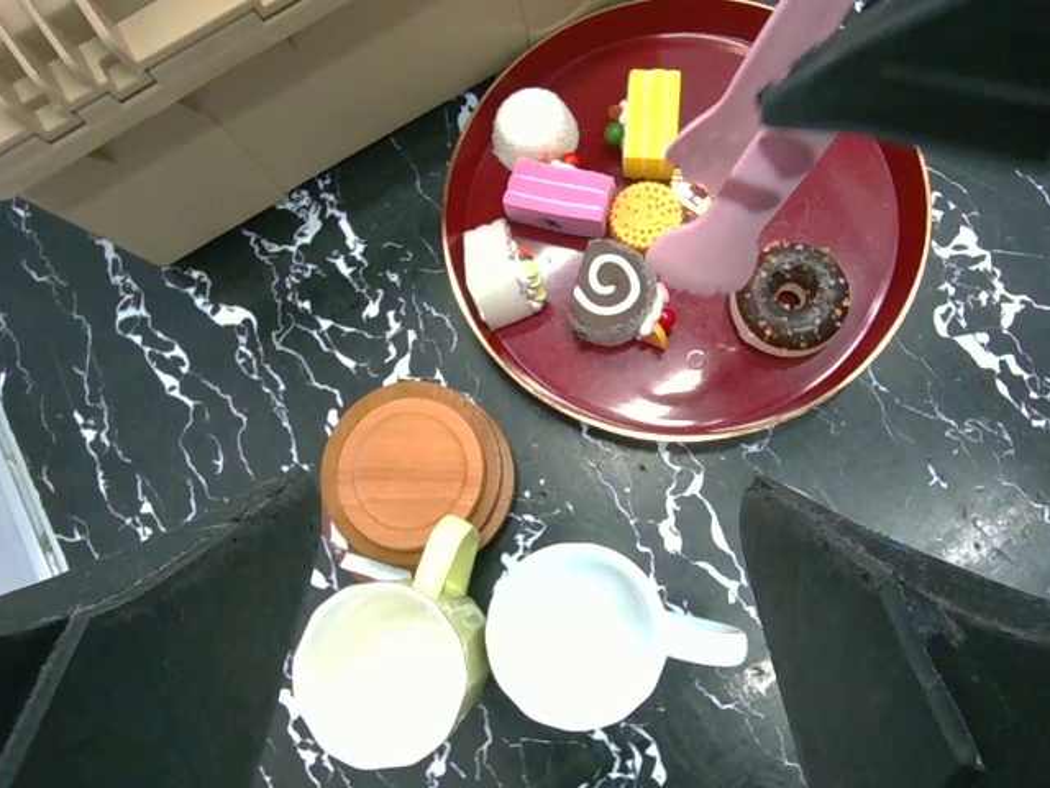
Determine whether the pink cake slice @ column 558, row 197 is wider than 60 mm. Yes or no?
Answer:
no
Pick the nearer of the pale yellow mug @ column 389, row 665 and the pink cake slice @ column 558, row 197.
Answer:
the pale yellow mug
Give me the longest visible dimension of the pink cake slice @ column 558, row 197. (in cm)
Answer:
~6.7 cm
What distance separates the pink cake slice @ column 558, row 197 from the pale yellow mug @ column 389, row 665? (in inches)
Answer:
~11.4 in
